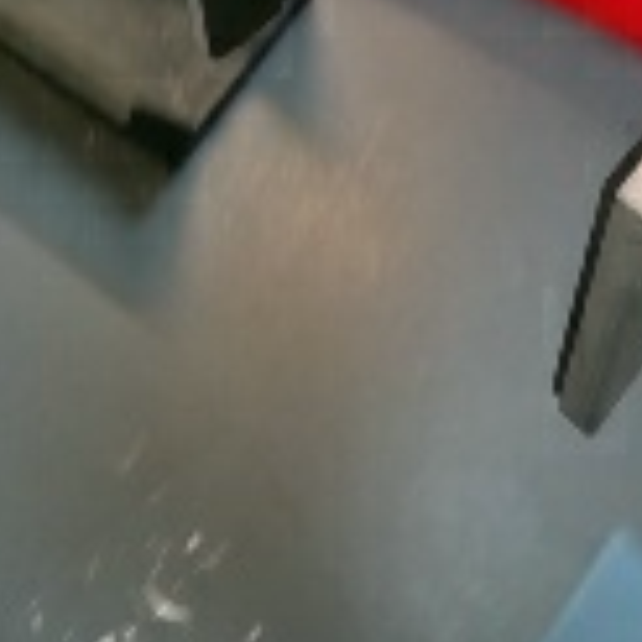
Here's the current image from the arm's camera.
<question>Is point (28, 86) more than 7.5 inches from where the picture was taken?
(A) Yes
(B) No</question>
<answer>A</answer>
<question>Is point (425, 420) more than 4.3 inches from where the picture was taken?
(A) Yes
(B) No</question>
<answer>A</answer>
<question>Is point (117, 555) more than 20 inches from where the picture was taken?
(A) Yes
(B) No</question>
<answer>B</answer>
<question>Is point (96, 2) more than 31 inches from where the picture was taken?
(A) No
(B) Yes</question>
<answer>A</answer>
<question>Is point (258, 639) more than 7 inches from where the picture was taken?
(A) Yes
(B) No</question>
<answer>A</answer>
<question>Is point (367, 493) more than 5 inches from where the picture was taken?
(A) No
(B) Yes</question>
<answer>B</answer>
